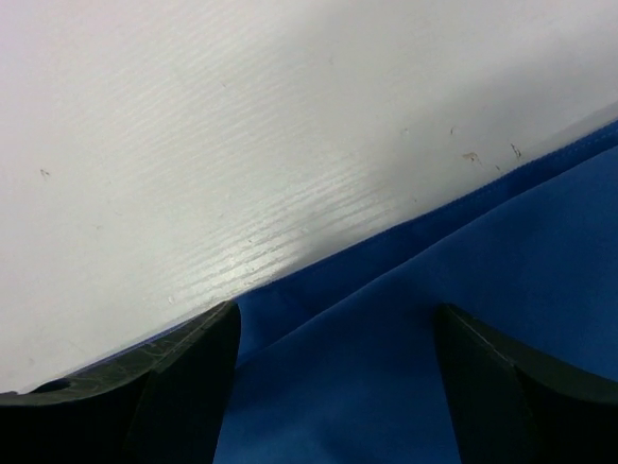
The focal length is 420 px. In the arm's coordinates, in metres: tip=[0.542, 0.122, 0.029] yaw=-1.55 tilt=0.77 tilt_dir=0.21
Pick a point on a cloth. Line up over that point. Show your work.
Cloth: pixel (560, 254)
Where the gripper would land: (329, 306)
Gap right in the picture ≈ 0.078 m
Gap up in the picture ≈ 0.019 m
Picture right, in the arm's axes = (cos(yaw), sin(yaw)) = (cos(-1.55), sin(-1.55)) = (0.021, -1.000)
Picture up, in the arm's axes = (-sin(yaw), cos(yaw)) = (1.000, 0.021)
Move = gap right * picture right + gap up * picture up = 0.078 * (0.021, -1.000) + 0.019 * (1.000, 0.021) = (0.021, -0.078) m
New position = tip + move = (0.542, 0.122) + (0.021, -0.078) = (0.563, 0.044) m
Length of the move = sqrt(0.021^2 + (-0.078)^2) = 0.081 m
Lined up already (within 0.02 m)? 0.081 >= 0.02, so no
